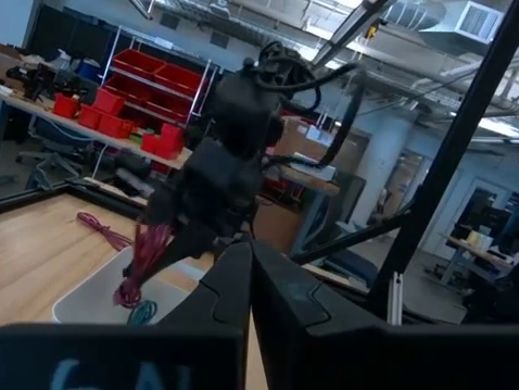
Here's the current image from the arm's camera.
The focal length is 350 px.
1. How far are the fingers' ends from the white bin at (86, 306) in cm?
29.7 centimeters
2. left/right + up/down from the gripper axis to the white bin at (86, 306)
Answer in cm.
14.6 centimeters left and 16.8 centimeters down
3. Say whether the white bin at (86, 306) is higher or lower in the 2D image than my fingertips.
lower
